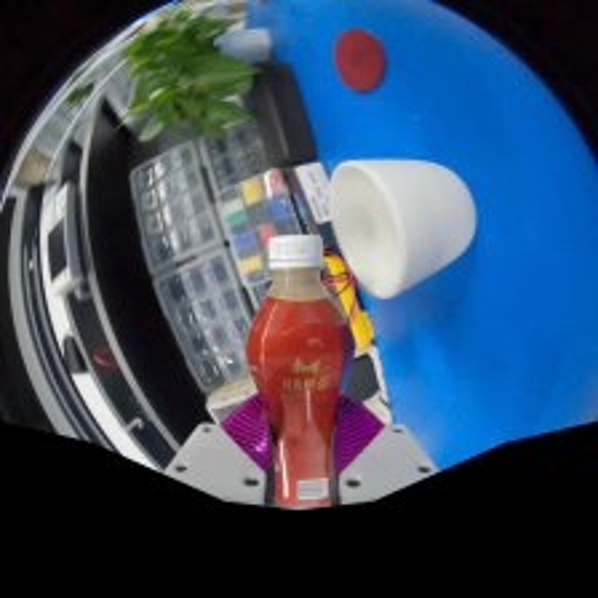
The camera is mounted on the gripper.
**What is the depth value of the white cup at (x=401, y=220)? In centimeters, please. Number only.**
10.2

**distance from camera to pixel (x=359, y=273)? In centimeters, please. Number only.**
16.7

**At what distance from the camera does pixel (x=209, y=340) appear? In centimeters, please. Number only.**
47.0

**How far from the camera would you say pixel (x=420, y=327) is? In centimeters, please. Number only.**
25.9

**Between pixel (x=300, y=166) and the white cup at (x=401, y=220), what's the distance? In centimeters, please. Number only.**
29.2

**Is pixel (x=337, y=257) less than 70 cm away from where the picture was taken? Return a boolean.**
true

